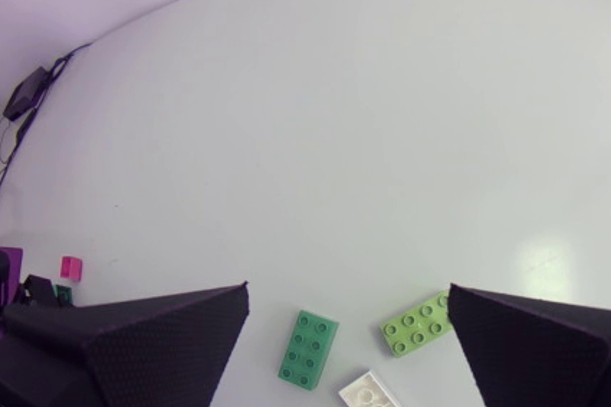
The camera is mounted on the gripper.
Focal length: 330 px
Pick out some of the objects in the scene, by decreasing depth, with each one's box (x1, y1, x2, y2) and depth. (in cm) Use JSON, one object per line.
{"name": "dark green toy brick", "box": [279, 311, 338, 390], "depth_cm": 25.0}
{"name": "light green toy brick", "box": [381, 291, 451, 357], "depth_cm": 24.0}

